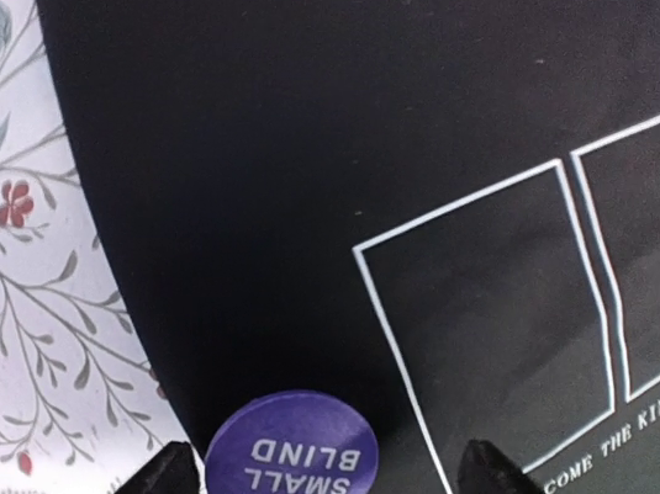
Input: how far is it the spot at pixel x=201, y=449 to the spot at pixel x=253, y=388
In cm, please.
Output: approx. 2.3 centimeters
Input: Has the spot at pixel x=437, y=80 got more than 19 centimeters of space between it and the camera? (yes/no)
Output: no
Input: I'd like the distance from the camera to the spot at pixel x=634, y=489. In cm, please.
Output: approx. 13.0 centimeters
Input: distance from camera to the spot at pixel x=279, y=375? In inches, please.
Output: approx. 4.1 inches
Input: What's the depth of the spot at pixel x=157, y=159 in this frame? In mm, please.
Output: approx. 96 millimeters
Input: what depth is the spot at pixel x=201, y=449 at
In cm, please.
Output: approx. 10.0 centimeters
